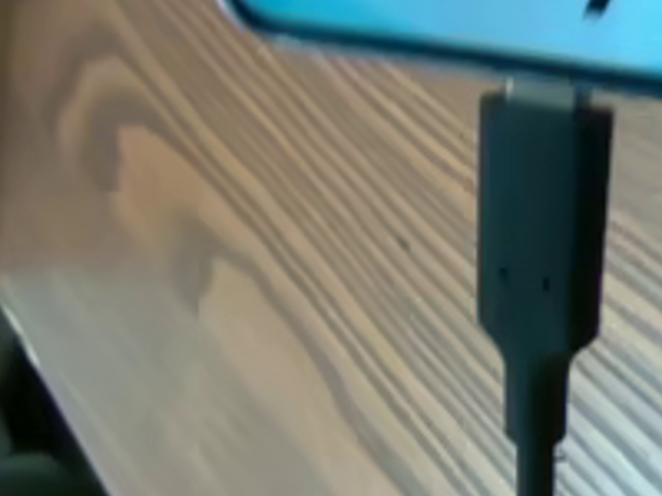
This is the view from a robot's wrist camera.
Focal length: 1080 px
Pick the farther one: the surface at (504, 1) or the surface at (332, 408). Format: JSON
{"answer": "surface at (332, 408)"}

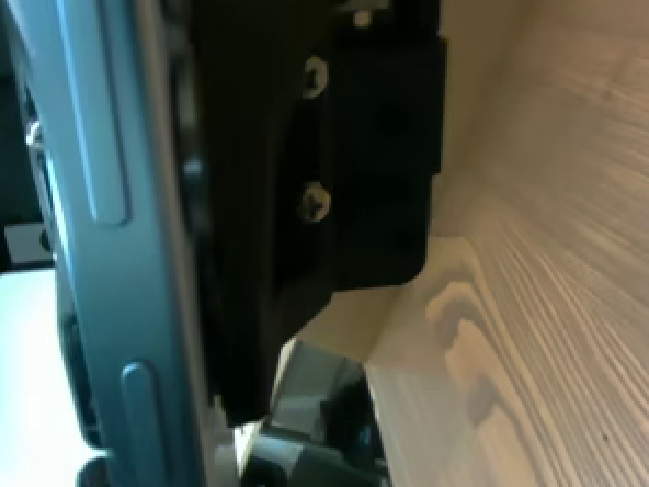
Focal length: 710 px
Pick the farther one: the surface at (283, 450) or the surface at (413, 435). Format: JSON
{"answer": "surface at (283, 450)"}

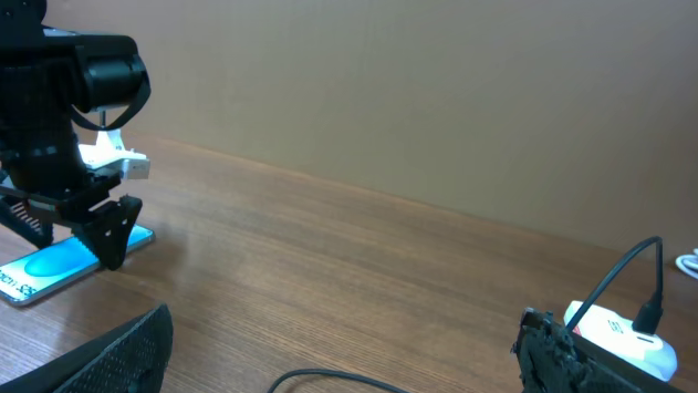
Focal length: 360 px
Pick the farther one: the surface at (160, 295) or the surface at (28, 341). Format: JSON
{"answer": "surface at (160, 295)"}

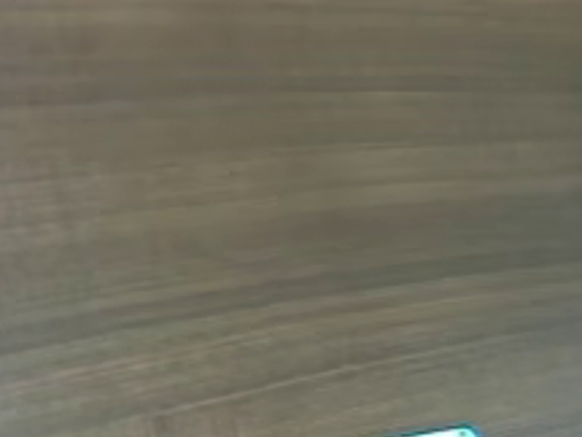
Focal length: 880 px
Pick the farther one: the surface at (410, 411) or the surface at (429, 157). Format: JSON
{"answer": "surface at (429, 157)"}

